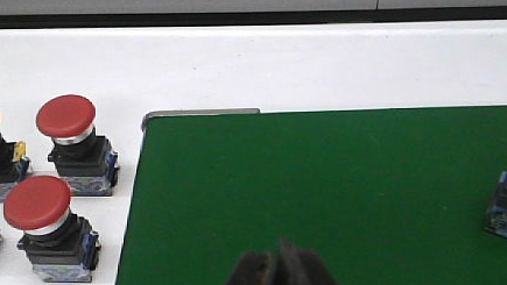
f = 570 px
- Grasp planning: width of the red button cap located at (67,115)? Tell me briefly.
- 1.5 inches wide.
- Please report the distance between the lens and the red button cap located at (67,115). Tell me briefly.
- Approximately 14.8 inches.
